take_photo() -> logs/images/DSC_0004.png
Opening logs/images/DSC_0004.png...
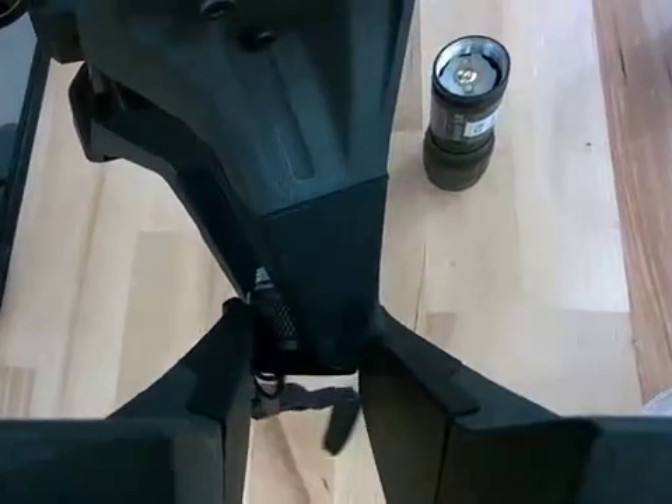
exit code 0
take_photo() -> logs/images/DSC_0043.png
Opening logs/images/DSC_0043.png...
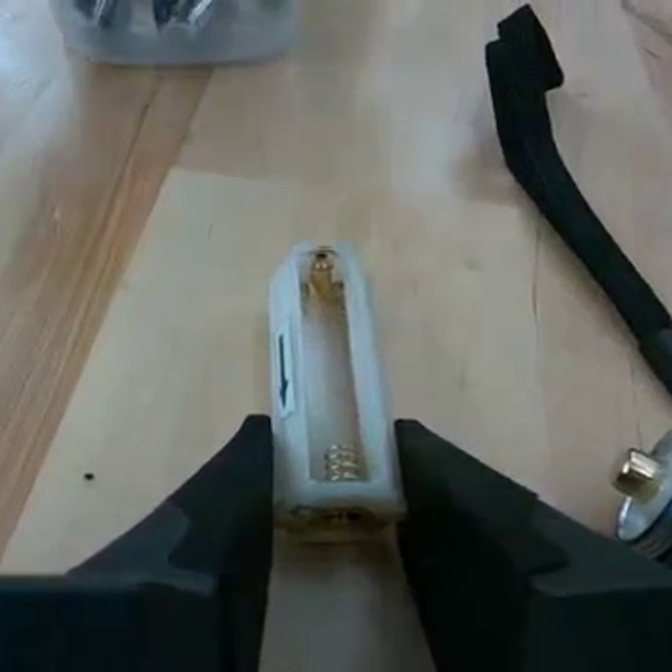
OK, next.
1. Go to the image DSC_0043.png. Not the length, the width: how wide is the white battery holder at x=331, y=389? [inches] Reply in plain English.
The width across the white battery holder at x=331, y=389 works out to 0.8 inches.
